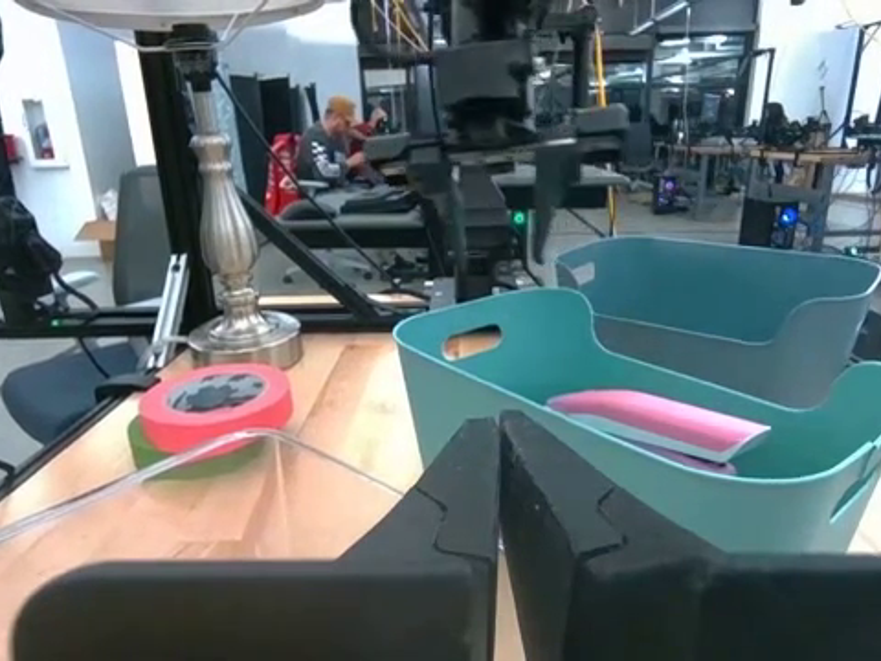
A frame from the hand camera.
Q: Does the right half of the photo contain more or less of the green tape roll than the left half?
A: less
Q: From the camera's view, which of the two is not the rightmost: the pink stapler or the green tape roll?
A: the green tape roll
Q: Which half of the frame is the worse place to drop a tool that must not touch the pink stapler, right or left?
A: right
